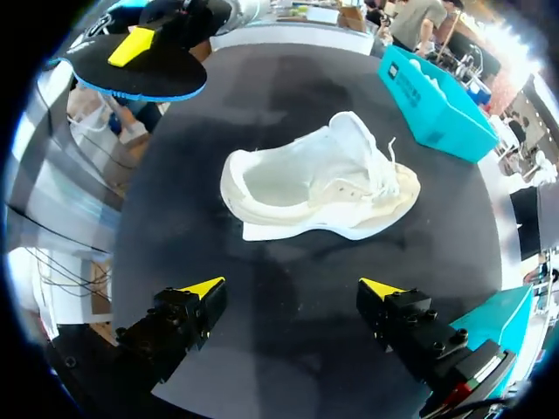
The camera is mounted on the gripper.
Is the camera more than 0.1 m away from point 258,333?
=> Yes.
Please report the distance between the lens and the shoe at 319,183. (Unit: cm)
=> ~24.4 cm.
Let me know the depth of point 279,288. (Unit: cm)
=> ~23.3 cm.
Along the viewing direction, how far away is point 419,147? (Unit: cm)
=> ~34.3 cm.
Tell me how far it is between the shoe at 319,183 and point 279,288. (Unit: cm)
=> ~15.1 cm.
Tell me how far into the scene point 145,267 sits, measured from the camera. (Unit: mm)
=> ~224 mm.
